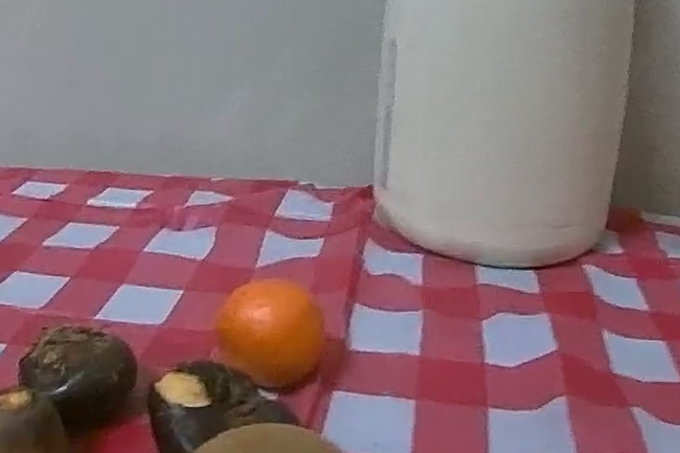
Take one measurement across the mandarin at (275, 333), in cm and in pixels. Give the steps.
Real size ≈ 4.1 cm
Edges: (224, 300), (323, 363)
Size in the image = sqrt((323 - 224)^2 + (363 - 300)^2) = 117 px
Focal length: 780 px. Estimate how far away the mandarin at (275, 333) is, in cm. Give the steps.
Depth = focal length * real size / size in the image = 780 * 4.1 / 117 = 27.3 cm
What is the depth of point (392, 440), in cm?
25.5
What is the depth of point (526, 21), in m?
0.322
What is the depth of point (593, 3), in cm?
31.8
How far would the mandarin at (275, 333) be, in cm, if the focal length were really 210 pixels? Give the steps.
Depth = focal length * real size / size in the image = 210 * 4.1 / 117 = 7.4 cm
